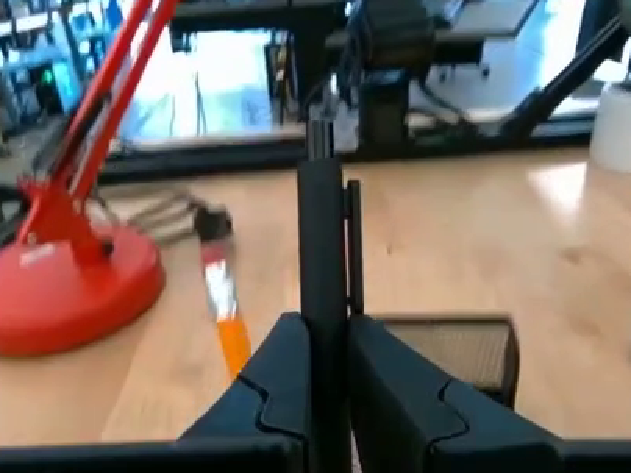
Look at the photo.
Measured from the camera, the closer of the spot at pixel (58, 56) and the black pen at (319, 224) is the black pen at (319, 224).
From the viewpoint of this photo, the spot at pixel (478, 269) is 36.4 cm away.
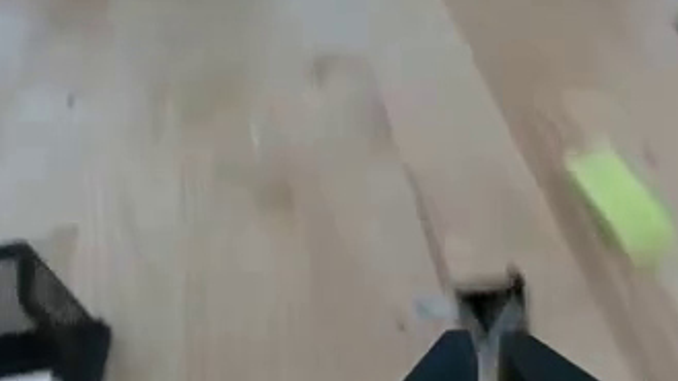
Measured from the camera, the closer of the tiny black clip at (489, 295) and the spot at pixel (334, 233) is the tiny black clip at (489, 295).
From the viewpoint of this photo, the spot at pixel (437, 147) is 27.6 cm away.
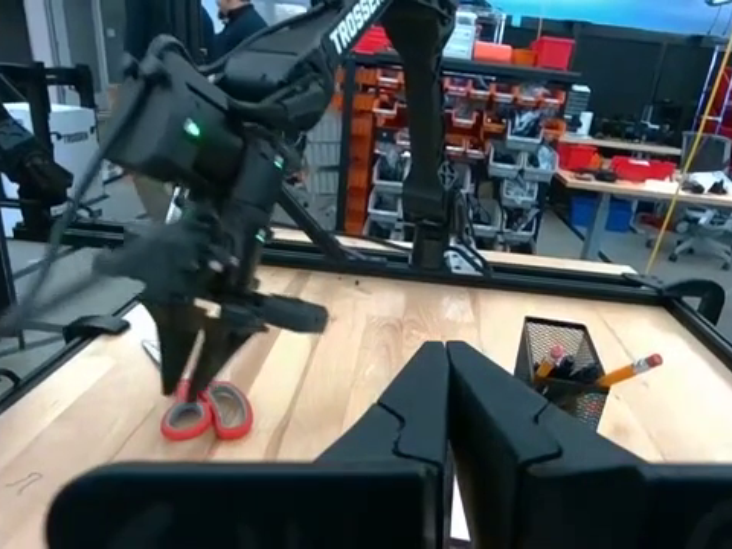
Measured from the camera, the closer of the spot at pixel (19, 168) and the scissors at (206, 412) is the scissors at (206, 412).
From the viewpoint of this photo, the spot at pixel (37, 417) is 41.4 cm away.
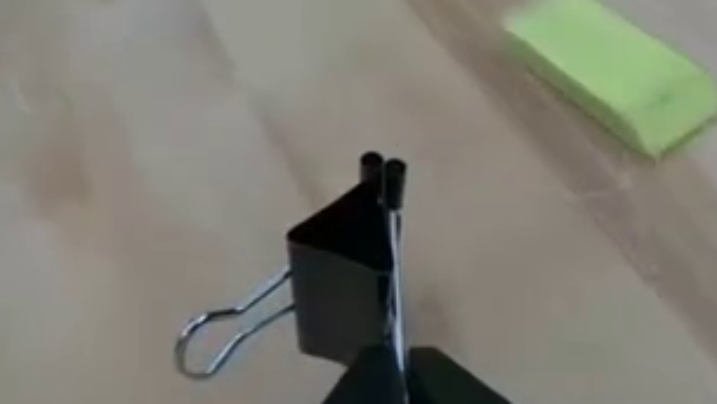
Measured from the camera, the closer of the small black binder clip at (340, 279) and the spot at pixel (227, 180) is the small black binder clip at (340, 279).
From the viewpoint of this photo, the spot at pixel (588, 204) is 14.9 cm away.
